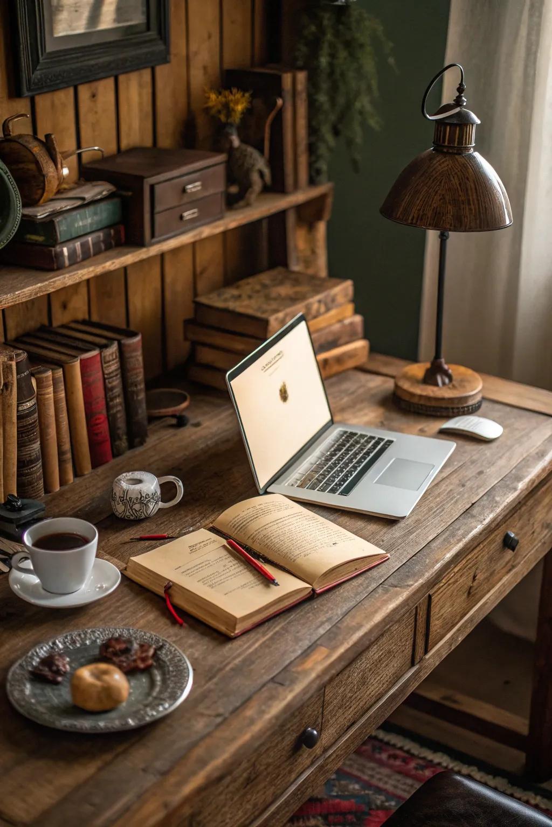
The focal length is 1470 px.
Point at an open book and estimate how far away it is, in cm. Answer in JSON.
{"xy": [243, 586], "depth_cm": 157.4}
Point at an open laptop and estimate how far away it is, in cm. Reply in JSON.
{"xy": [318, 440], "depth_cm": 190.3}
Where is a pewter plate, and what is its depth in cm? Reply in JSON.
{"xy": [83, 652], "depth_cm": 148.8}
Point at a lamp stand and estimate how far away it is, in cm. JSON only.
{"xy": [437, 374], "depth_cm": 201.1}
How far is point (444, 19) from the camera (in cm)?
210.7
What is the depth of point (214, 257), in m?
2.157
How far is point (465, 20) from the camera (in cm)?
206.7
